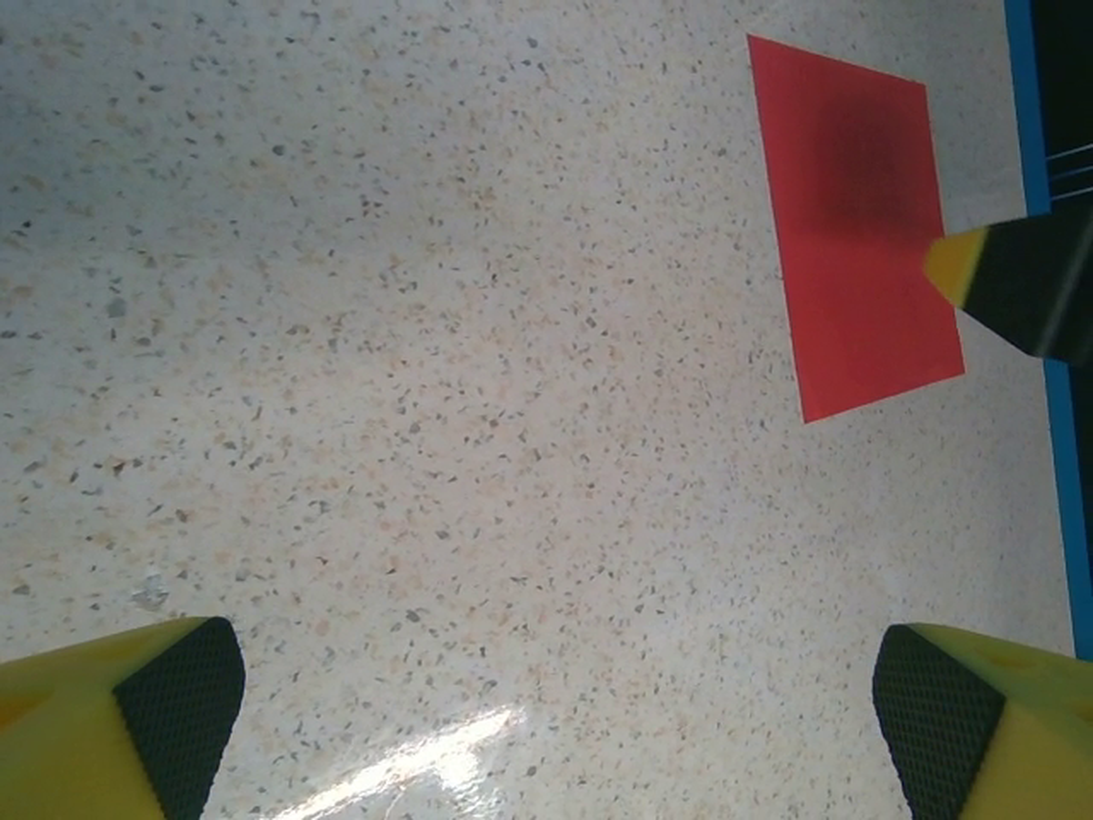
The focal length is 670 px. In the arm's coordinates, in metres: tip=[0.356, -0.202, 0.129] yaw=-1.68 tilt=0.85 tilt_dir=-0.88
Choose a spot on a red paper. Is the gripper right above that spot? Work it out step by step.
Red paper: pixel (847, 146)
Where the gripper would land: (297, 564)
Offset right in the picture: about 0.298 m
Offset up in the picture: about 0.213 m
Picture right, in the arm's axes = (cos(yaw), sin(yaw)) = (cos(-1.68), sin(-1.68)) = (-0.109, -0.994)
Picture up, in the arm's axes = (-sin(yaw), cos(yaw)) = (0.994, -0.109)
Move = offset right * picture right + offset up * picture up = 0.298 * (-0.109, -0.994) + 0.213 * (0.994, -0.109) = (0.179, -0.319) m
New position = tip + move = (0.356, -0.202) + (0.179, -0.319) = (0.535, -0.521) m
Distance to move = sqrt(0.179^2 + (-0.319)^2) = 0.366 m
Lined up (within 0.02 m)? 0.366 >= 0.02, so no
